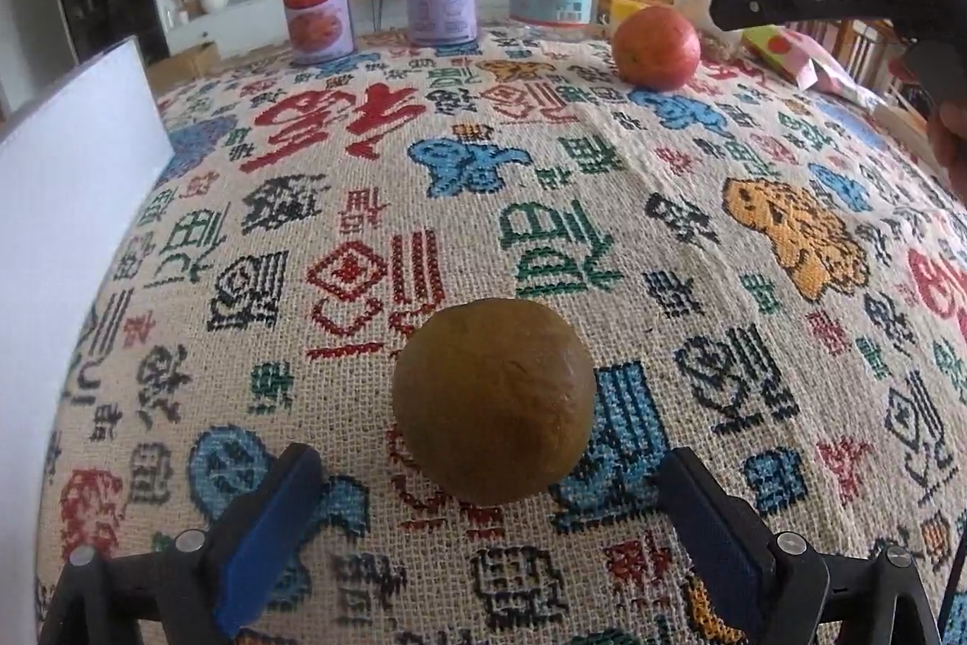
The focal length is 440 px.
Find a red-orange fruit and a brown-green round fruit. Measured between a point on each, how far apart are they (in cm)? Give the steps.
Red-orange fruit: pixel (657, 49), depth: about 23.7 cm
Brown-green round fruit: pixel (493, 400), depth: about 8.2 cm
Offset across the image: about 23.6 cm
Depth offset = 23.7 - 8.2 = 15.5 cm
Total distance = sqrt(offset across the image^2 + depth offset^2) = sqrt(23.6^2 + 15.5^2) = 28.2 cm
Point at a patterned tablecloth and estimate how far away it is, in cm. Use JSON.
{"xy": [562, 201], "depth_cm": 18.5}
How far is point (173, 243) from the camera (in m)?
0.175
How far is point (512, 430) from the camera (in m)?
0.083
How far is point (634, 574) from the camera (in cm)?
9.5
